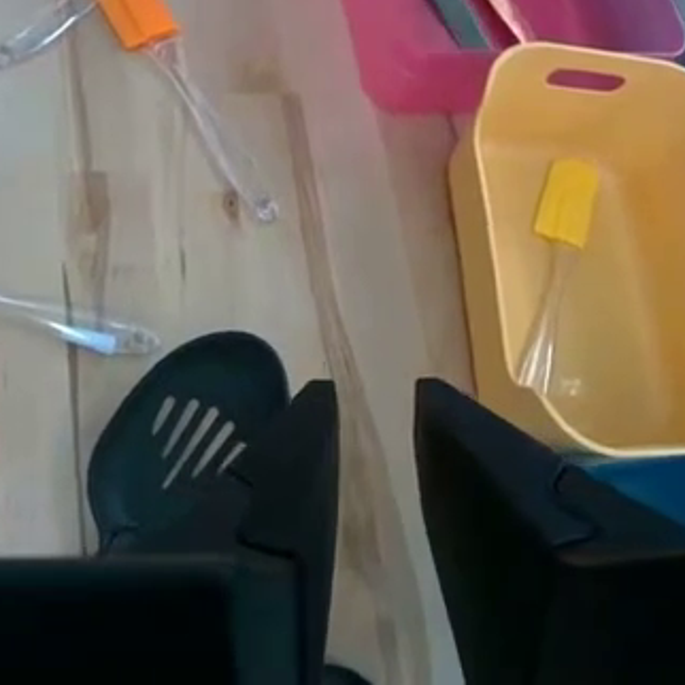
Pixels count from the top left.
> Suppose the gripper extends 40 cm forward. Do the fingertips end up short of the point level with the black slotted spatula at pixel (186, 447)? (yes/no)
no
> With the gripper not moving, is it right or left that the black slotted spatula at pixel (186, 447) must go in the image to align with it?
right
